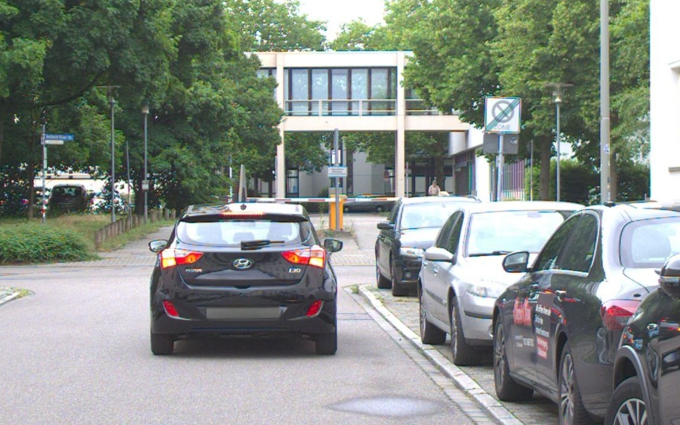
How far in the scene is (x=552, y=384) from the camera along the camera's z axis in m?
13.4

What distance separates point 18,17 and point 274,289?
3455 cm

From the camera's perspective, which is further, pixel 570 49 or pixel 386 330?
pixel 570 49

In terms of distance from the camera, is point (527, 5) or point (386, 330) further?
point (527, 5)

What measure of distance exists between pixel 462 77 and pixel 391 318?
4995 centimetres

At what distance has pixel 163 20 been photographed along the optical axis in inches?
2120

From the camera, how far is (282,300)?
745 inches

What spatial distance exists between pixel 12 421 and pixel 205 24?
45.8 metres

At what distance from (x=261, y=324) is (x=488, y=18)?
5461 centimetres

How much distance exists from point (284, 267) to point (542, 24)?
4939 centimetres

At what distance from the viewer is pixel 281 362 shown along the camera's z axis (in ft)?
61.5

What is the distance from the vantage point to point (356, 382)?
54.9 ft

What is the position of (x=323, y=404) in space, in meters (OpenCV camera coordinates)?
(-0.12, 1.38, 14.89)

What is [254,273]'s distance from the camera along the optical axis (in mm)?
18696

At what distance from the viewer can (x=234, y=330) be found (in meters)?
18.7

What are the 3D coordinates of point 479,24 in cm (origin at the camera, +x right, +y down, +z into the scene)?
(484, -648, 7185)

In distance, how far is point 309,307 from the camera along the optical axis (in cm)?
1879

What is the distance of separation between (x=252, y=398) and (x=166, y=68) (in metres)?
39.0

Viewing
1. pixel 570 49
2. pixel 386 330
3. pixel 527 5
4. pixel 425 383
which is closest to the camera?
pixel 425 383

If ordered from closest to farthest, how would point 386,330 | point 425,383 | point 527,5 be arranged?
1. point 425,383
2. point 386,330
3. point 527,5

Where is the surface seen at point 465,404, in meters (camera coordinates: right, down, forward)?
(0.90, 1.38, 14.89)

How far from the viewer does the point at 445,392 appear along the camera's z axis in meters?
15.9
